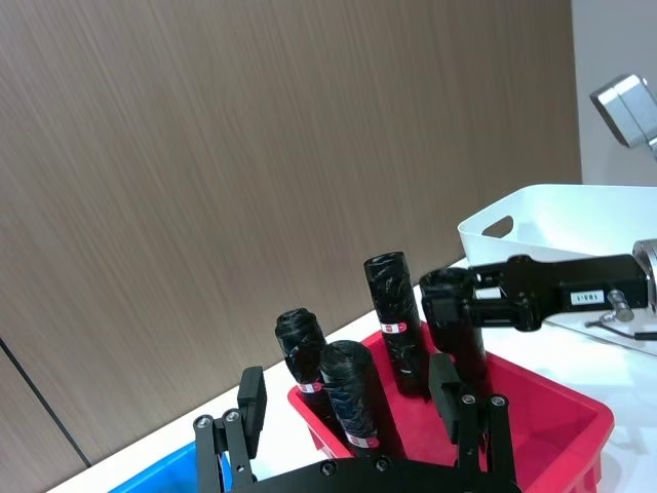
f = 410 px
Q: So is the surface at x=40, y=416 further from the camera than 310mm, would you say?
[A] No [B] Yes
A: B
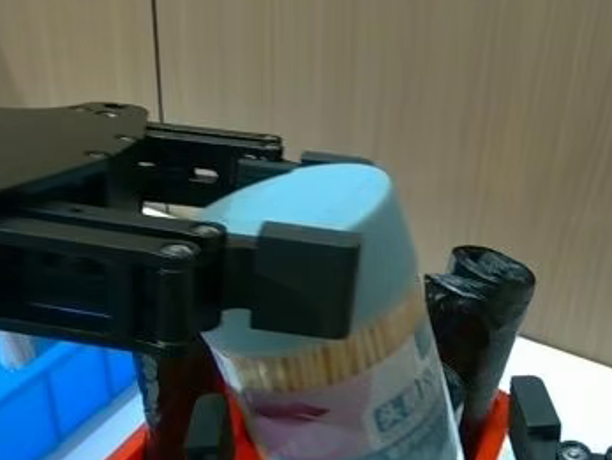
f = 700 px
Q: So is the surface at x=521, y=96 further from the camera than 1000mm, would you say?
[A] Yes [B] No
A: B
